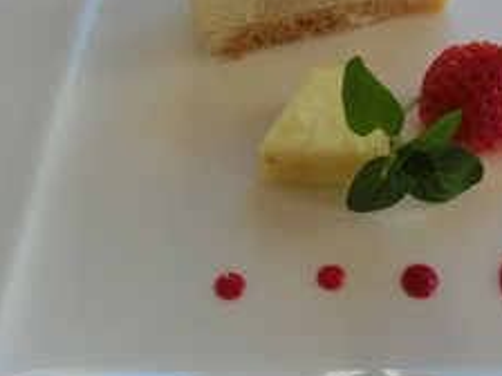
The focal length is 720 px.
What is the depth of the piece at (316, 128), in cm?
20.9
